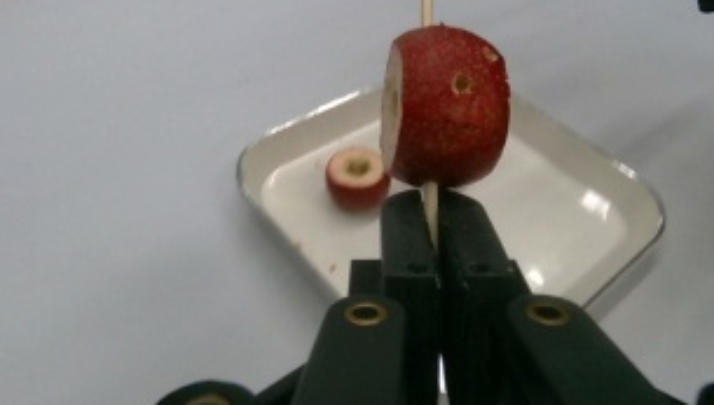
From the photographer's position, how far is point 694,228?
23.5cm

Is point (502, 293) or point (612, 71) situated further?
point (612, 71)

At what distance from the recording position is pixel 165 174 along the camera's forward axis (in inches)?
9.68

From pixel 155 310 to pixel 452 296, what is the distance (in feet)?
0.494

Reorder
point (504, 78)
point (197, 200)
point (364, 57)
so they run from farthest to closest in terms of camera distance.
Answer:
point (364, 57) → point (197, 200) → point (504, 78)

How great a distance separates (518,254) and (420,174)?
136 millimetres

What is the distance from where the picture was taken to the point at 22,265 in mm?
209

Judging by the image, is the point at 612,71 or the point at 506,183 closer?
the point at 506,183

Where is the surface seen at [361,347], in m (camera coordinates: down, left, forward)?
(0.018, -0.001, 0.064)

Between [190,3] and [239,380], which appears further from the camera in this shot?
[190,3]

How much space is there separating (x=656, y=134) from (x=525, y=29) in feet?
0.405

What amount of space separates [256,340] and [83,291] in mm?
73

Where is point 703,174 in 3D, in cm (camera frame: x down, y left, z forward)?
(-1.5, -18.3, 26.0)

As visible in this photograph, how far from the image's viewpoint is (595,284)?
0.683 feet

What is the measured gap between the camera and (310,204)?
0.763ft

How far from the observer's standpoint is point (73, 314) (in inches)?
7.66

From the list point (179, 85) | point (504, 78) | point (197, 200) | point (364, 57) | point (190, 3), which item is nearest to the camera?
point (504, 78)

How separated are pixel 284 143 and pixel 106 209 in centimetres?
8.4

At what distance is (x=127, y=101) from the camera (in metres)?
0.283

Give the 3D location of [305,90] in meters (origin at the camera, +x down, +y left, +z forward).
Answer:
(-0.065, 0.029, 0.295)

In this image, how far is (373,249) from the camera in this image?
216 mm

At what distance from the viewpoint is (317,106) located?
28.5 centimetres

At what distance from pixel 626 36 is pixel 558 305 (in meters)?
0.355
